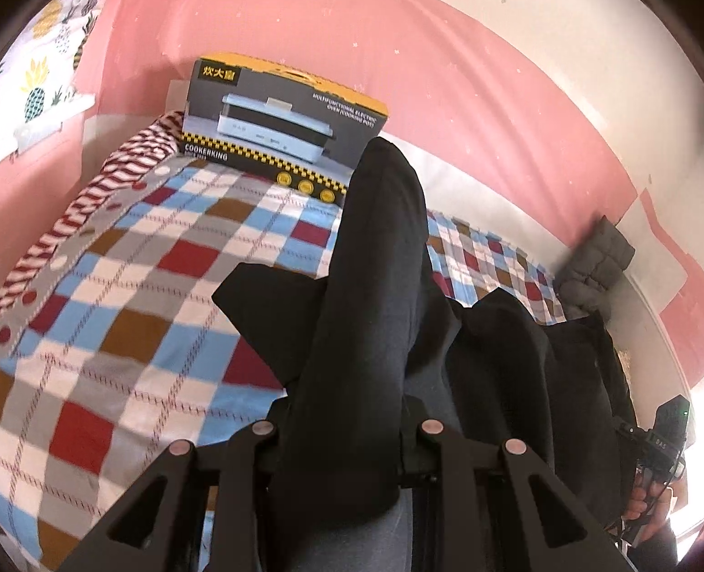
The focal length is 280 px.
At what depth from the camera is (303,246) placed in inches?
19.48

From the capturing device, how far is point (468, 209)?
2.758 ft

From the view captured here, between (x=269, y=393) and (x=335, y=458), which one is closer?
(x=335, y=458)

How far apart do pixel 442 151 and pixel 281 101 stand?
48.2cm

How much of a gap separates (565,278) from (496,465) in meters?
1.22

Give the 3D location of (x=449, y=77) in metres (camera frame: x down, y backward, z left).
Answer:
(-0.558, -0.560, -0.260)

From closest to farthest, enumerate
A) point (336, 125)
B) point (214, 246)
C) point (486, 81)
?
point (214, 246)
point (336, 125)
point (486, 81)

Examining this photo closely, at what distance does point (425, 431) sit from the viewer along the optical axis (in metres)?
0.08

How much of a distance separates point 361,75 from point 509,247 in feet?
2.48

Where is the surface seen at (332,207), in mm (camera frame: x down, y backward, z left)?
(-171, -595, 42)

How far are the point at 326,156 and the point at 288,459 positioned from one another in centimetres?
57.0

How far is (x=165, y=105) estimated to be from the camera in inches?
22.59

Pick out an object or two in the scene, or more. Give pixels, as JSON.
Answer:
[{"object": "large black soft-knit garment", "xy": [363, 332]}]

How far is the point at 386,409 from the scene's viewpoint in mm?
79

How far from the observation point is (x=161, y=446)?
0.615 ft

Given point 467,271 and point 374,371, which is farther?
point 467,271

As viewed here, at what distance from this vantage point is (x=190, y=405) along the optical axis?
232 mm

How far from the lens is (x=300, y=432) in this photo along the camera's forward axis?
0.08 m
